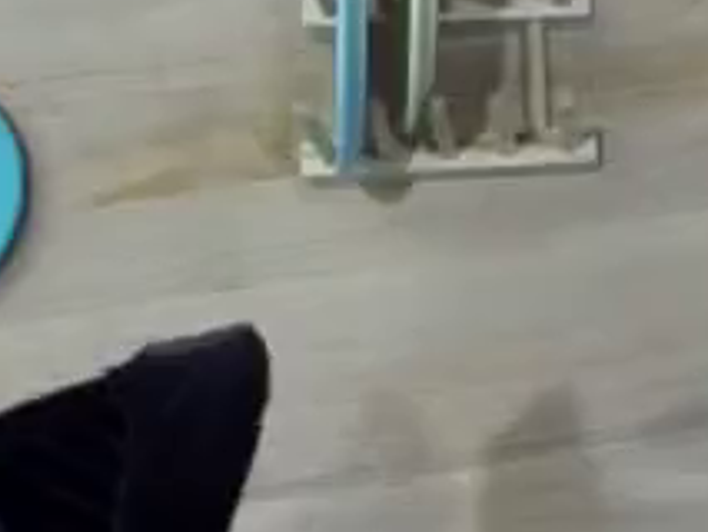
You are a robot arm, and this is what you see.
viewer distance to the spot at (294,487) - 511 mm.
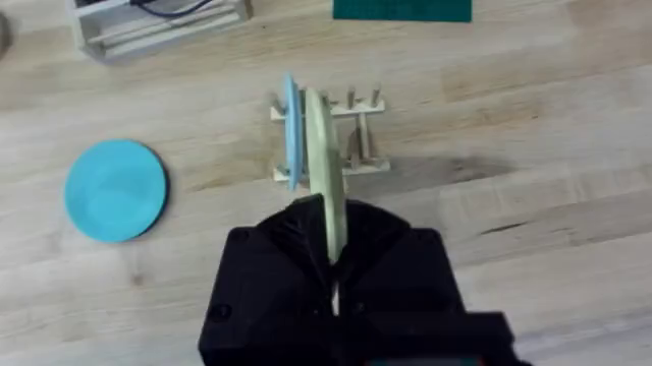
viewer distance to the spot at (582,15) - 427 mm.
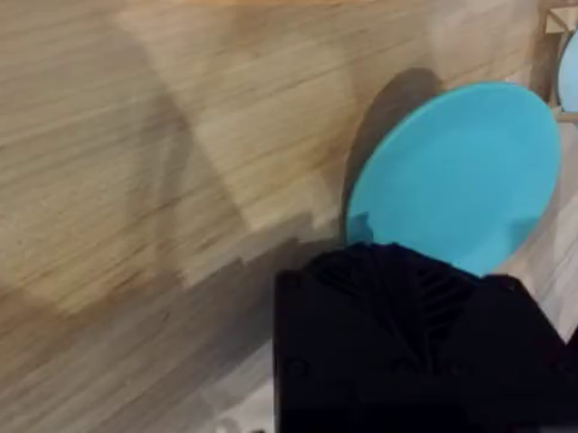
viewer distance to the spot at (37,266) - 109 mm.
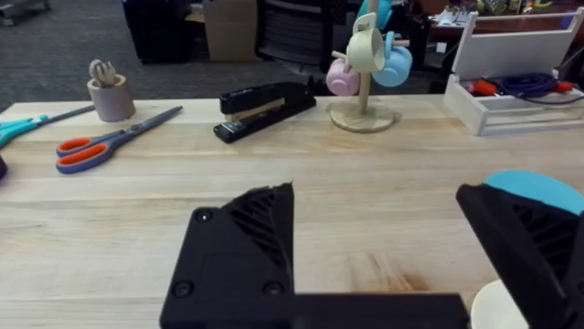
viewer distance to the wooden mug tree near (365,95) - 572 mm.
